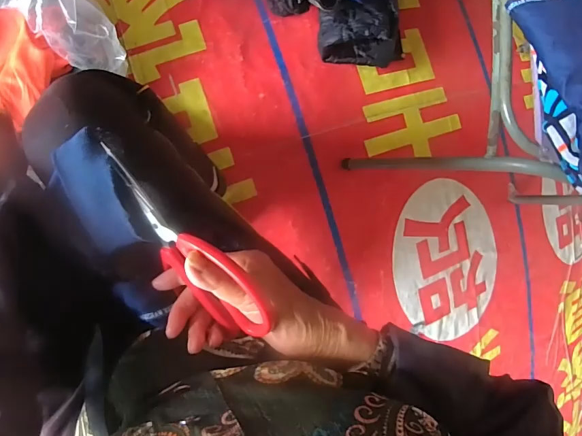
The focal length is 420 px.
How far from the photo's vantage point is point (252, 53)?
814 mm

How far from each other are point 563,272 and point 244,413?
127.7cm

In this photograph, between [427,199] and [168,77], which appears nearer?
[168,77]

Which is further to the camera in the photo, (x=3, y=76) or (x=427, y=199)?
(x=427, y=199)

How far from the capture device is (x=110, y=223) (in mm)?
301

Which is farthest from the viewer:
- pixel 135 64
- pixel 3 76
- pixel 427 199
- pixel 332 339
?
pixel 427 199

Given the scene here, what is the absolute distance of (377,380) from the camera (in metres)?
0.309

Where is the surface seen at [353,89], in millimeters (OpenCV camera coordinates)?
(138, -280, 871)

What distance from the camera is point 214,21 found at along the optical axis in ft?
2.568

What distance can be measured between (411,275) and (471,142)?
36.4 cm

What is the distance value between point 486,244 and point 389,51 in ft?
1.801

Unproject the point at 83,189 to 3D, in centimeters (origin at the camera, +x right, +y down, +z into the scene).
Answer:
(-16.1, -2.4, 29.7)

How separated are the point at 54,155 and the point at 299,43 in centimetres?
64.8

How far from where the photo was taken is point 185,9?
76.6 centimetres

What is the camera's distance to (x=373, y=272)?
921mm

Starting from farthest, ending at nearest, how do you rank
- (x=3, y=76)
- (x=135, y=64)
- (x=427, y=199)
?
(x=427, y=199)
(x=135, y=64)
(x=3, y=76)

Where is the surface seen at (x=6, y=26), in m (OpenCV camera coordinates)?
(-0.481, -0.341, 0.539)

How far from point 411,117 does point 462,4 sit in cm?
38.1

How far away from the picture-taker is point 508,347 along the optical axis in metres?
1.081

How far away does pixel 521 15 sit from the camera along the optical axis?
0.436m

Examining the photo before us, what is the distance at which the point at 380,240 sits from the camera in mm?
917

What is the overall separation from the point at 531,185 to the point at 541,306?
0.386 metres

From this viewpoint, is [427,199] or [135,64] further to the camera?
[427,199]
